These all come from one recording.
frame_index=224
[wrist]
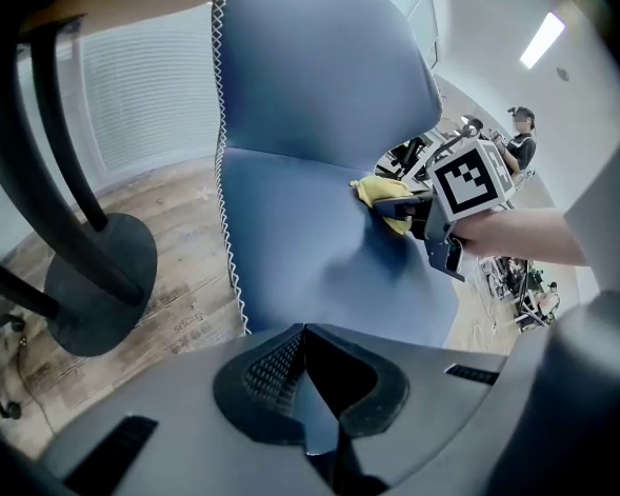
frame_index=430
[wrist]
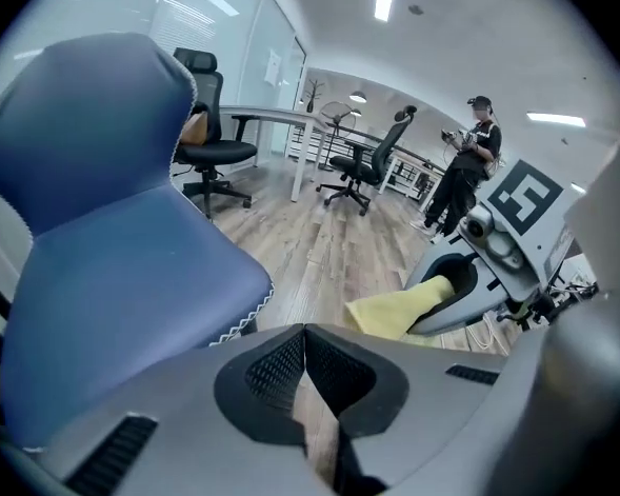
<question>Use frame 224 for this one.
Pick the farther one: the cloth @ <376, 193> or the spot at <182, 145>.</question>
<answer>the spot at <182, 145></answer>
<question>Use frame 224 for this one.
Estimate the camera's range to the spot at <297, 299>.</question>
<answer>140 millimeters</answer>
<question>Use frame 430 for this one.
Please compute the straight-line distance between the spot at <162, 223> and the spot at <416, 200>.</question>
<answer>4211 millimeters</answer>
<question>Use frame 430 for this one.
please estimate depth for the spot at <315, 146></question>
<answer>3051 millimeters</answer>
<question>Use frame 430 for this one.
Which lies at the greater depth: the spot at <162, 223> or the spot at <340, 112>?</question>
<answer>the spot at <340, 112></answer>
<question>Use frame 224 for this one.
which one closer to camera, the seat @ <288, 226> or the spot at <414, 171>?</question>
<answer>the seat @ <288, 226></answer>
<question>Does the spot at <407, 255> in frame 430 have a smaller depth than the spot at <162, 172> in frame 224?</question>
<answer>no</answer>
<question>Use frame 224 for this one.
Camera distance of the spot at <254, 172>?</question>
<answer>203 millimeters</answer>
